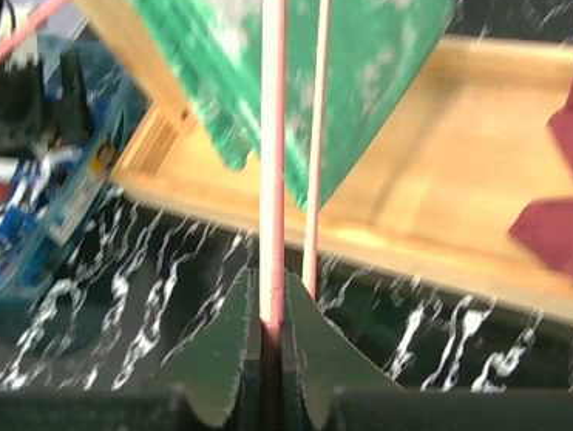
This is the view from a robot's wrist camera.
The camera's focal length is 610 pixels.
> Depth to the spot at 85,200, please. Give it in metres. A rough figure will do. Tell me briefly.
Measured from the camera, the spot at 85,200 is 0.68 metres away.
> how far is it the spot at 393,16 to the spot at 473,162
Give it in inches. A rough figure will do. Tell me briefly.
Going straight from the spot at 393,16 to the spot at 473,162 covers 7 inches.
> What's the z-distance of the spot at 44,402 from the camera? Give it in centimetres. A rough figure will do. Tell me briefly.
From the viewpoint of this photo, the spot at 44,402 is 3 centimetres away.
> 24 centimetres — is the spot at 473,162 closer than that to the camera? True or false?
False.
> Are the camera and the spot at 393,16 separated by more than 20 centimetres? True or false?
True.
